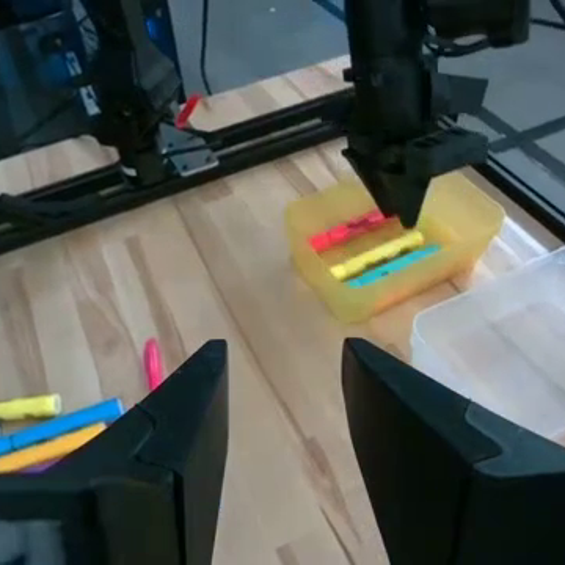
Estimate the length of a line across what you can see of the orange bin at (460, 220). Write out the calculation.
True size ≈ 19.4 cm
Edge pixels: (301, 274), (478, 189)
Size in the image = √((478 - 301)² + (274 - 189)²) = 196 px
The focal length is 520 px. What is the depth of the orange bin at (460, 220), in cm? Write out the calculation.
Distance from the camera = focal length · true size / size in the image = 520 · 19.4 / 196 = 51.5 cm
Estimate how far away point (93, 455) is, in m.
0.062
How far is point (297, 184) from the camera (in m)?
0.630
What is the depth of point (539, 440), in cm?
6.7
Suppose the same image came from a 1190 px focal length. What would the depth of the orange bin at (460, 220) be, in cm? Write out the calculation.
Distance from the camera = focal length · true size / size in the image = 1190 · 19.4 / 196 = 117.8 cm
